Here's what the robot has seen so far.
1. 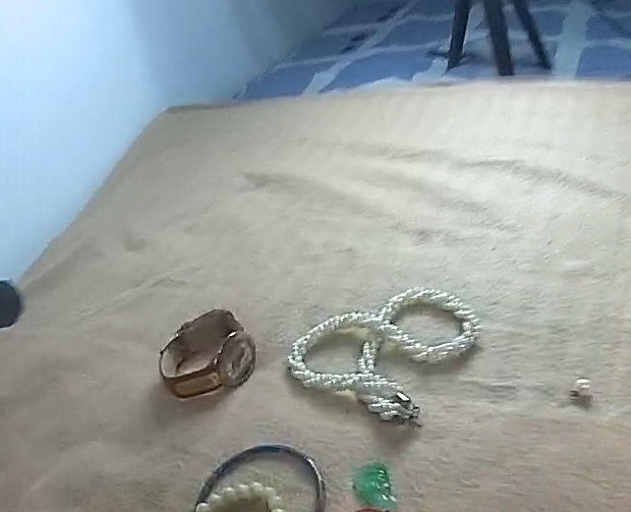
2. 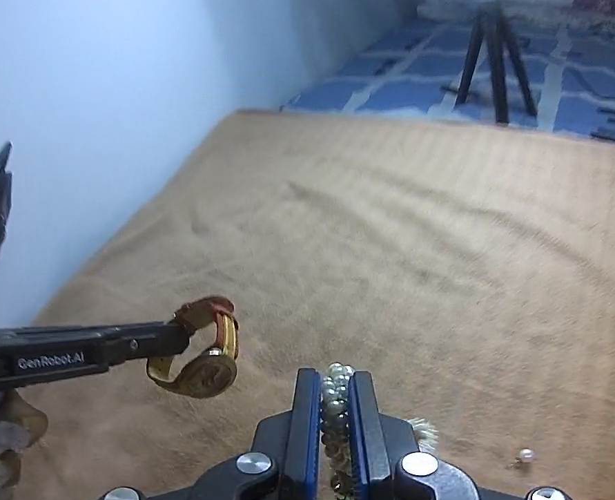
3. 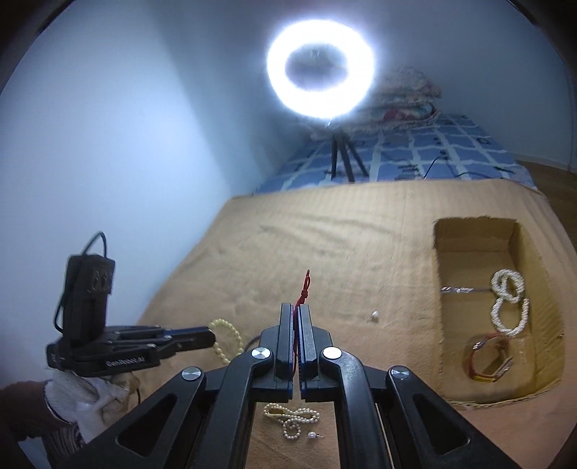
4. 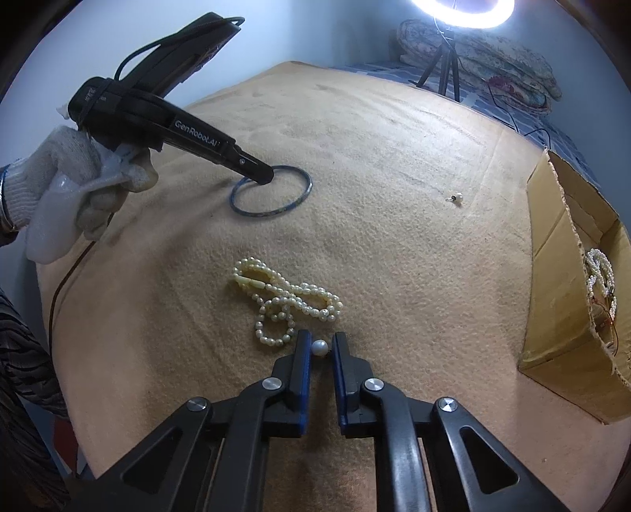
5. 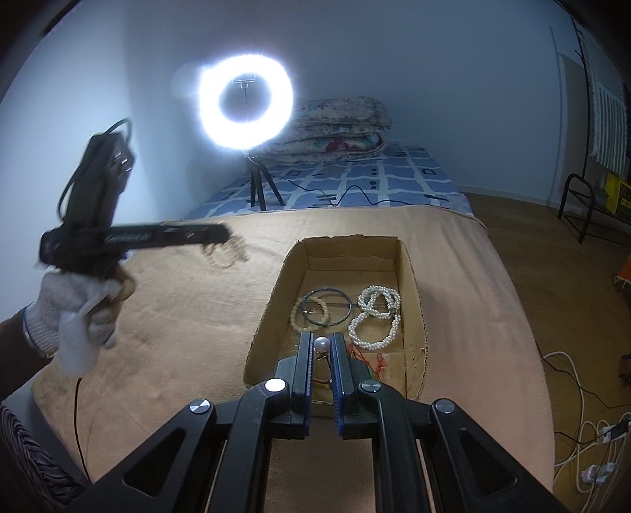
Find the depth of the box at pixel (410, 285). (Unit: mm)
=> Close to 292 millimetres.
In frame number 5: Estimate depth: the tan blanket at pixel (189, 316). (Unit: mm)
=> Roughly 383 millimetres.
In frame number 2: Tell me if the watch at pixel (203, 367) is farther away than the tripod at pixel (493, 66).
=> no
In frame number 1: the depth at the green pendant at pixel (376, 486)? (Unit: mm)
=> Close to 262 millimetres.
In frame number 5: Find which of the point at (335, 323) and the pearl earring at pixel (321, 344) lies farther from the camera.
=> The point at (335, 323), by depth.
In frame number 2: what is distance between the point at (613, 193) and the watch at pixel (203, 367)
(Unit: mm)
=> roughly 398 millimetres
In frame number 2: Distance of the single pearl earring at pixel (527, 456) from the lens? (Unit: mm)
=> 207 millimetres, roughly.
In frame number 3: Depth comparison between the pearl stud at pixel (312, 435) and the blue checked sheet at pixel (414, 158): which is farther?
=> Probably the blue checked sheet.
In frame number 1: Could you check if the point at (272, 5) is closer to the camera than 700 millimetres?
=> no
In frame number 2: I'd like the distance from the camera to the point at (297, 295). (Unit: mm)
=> Approximately 365 millimetres.
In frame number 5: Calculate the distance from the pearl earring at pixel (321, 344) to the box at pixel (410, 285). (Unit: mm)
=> approx 212 millimetres
